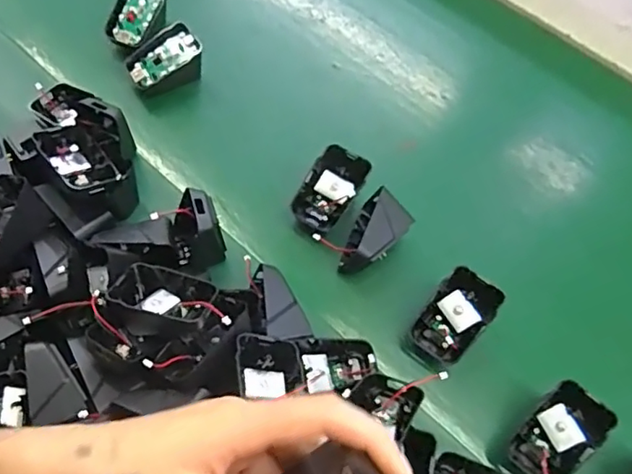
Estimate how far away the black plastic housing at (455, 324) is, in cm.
42.6
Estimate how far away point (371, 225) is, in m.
0.44
